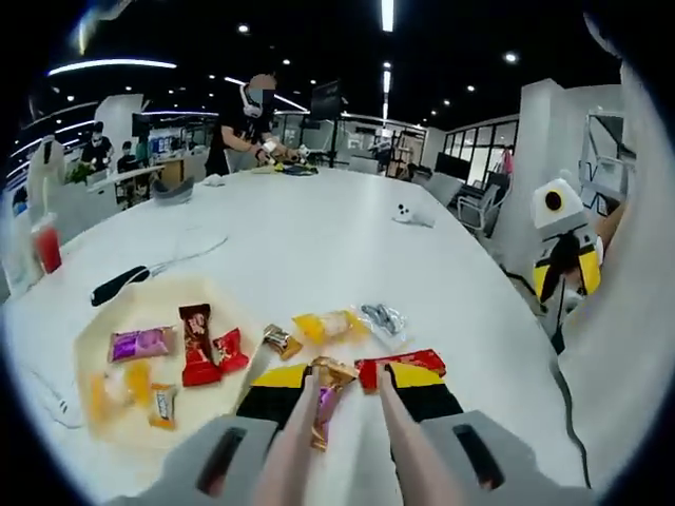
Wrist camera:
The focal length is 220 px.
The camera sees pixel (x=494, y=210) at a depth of 237 centimeters.
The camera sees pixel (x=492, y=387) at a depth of 17 centimeters.
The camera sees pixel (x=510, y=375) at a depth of 18 centimeters.
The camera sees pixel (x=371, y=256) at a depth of 40 centimeters.
